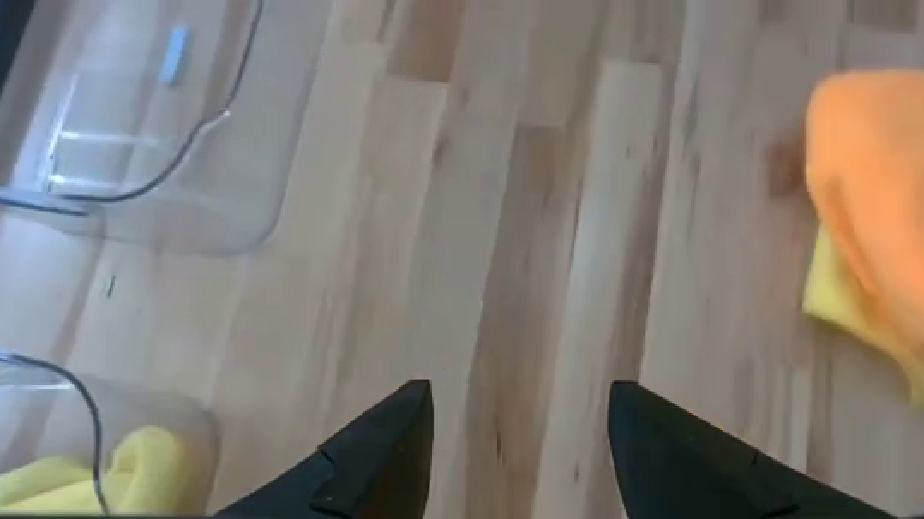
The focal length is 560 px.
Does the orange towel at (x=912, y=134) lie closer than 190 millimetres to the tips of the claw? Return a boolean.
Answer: false
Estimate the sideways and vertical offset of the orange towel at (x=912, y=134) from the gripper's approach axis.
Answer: 201 millimetres right / 46 millimetres up
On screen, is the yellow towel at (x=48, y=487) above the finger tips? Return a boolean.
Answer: false
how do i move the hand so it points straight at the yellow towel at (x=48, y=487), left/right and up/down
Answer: 215 millimetres left / 112 millimetres down
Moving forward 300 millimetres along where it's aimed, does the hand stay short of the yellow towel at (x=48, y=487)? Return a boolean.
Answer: false
